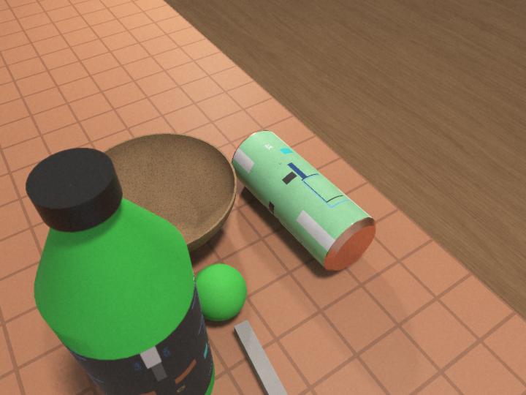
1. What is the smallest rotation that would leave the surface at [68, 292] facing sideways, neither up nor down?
approximately 29°
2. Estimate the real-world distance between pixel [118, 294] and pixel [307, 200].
approximately 193 mm
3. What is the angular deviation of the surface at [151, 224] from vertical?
approximately 28°
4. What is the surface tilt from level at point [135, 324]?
approximately 61°
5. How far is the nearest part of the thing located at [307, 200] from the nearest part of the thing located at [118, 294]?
approximately 101 mm
